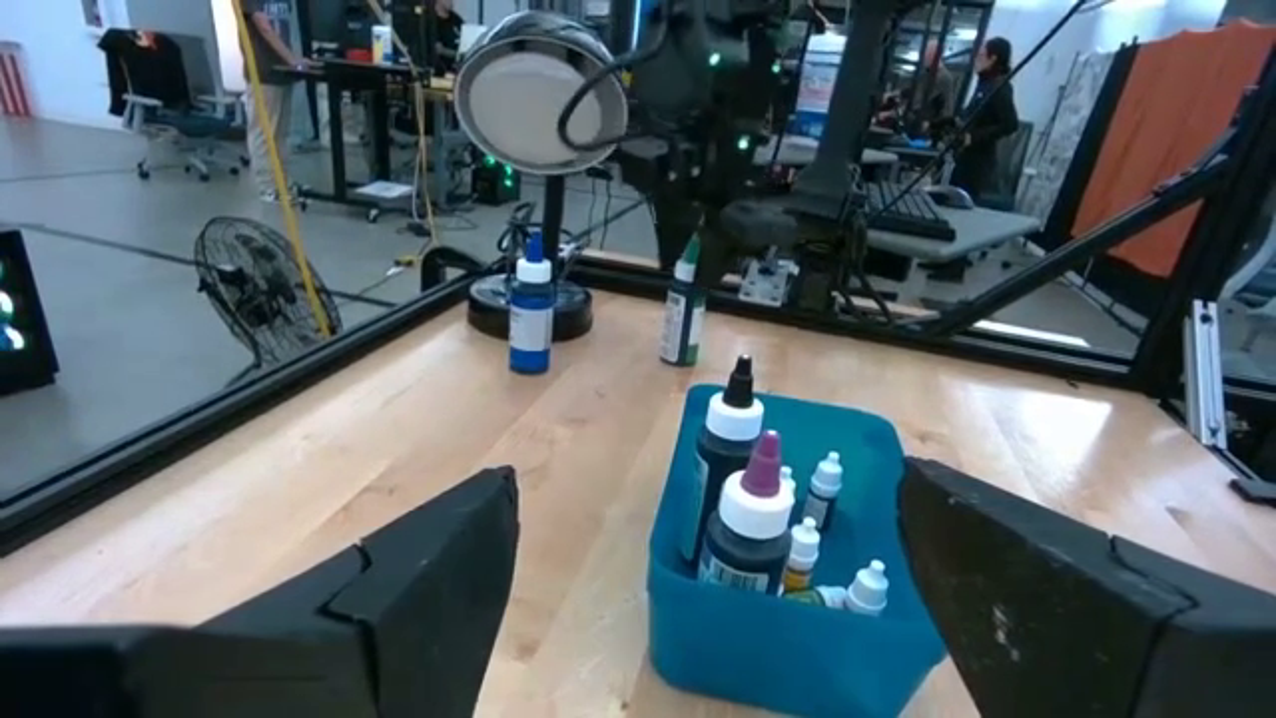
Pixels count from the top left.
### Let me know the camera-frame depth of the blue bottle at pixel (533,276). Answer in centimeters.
53.0 cm

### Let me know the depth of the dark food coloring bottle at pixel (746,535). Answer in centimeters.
27.6 cm

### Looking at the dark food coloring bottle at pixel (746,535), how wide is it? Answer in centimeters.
3.0 cm

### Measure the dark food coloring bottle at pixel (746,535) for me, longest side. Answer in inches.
2.7 in

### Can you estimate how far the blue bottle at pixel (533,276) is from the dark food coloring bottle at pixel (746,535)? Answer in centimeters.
32.3 cm

